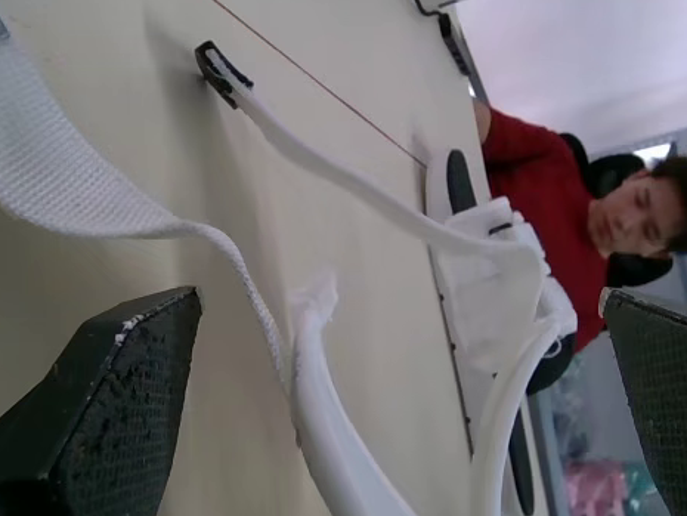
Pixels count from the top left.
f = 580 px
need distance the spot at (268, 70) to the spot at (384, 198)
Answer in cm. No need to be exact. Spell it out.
six centimetres

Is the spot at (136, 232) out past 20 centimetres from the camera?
no

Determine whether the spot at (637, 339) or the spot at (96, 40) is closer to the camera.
the spot at (637, 339)

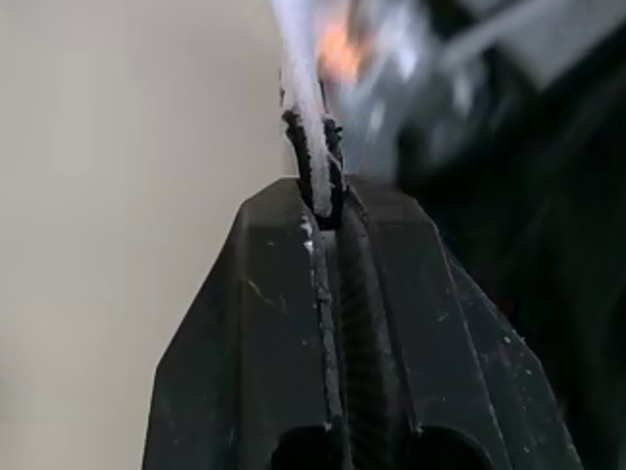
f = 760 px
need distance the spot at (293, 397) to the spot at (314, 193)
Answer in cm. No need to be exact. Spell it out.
three centimetres

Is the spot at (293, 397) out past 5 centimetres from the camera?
yes

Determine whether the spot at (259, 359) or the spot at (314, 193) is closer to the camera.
the spot at (259, 359)

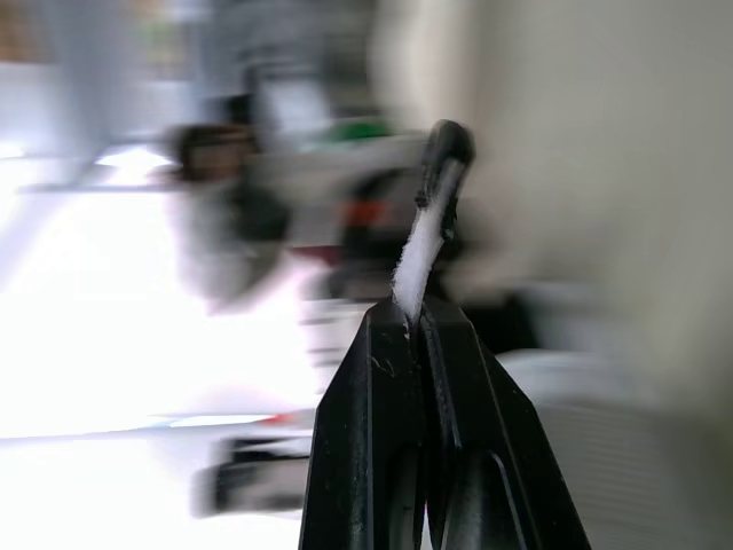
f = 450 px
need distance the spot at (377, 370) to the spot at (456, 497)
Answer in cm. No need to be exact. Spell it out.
two centimetres

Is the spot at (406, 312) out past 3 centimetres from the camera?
yes

